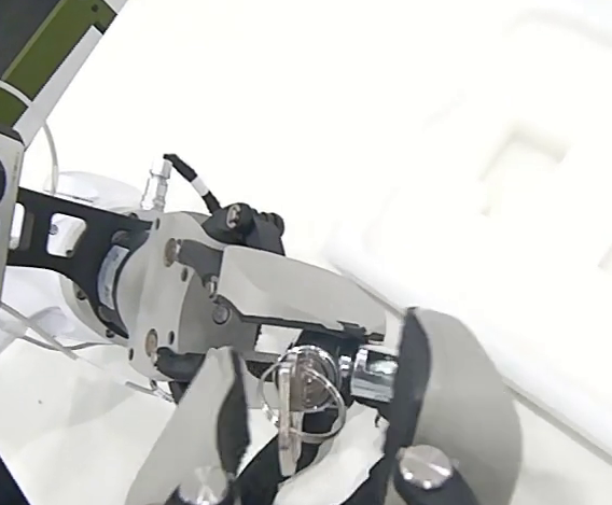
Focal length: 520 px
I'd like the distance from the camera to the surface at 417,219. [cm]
31.5 centimeters from the camera.
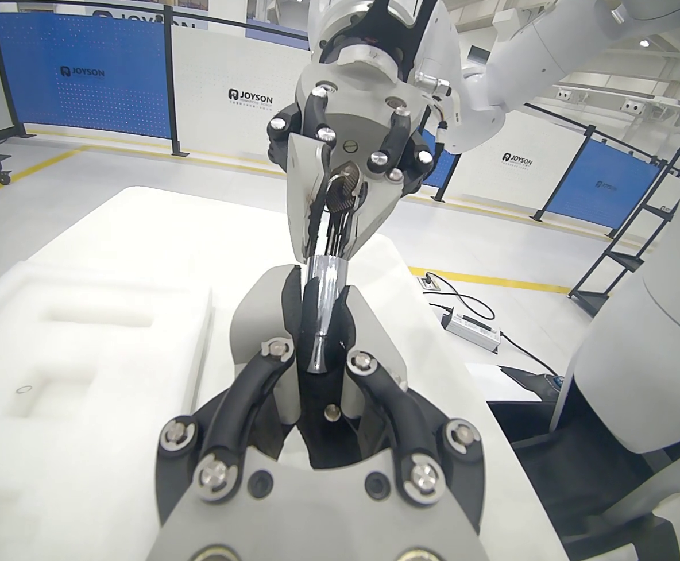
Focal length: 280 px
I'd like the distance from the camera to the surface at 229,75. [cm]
239.6 centimeters from the camera.
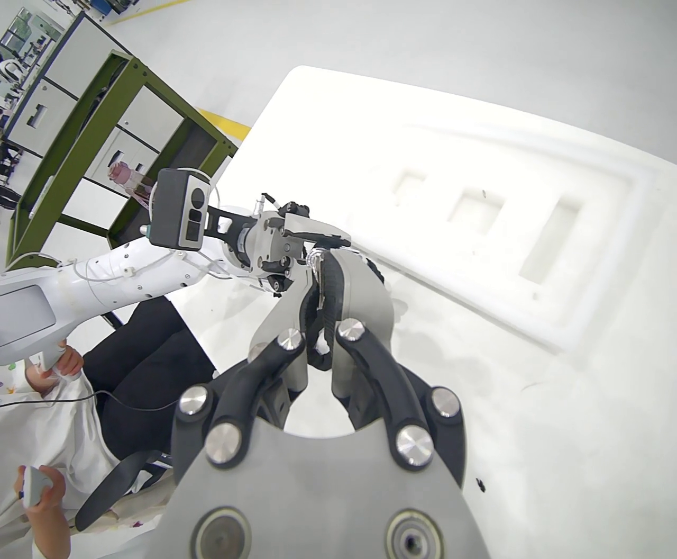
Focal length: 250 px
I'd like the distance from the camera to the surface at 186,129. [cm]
107.5 centimeters from the camera.
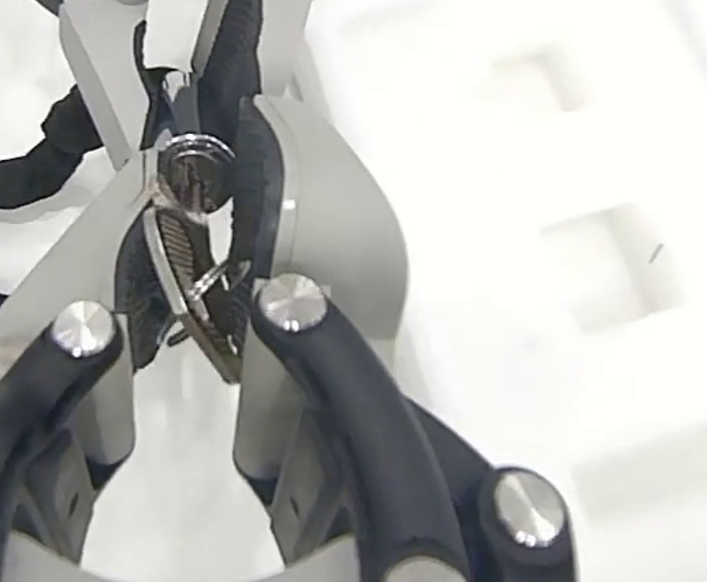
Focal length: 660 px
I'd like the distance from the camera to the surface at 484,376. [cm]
29.8 centimeters from the camera.
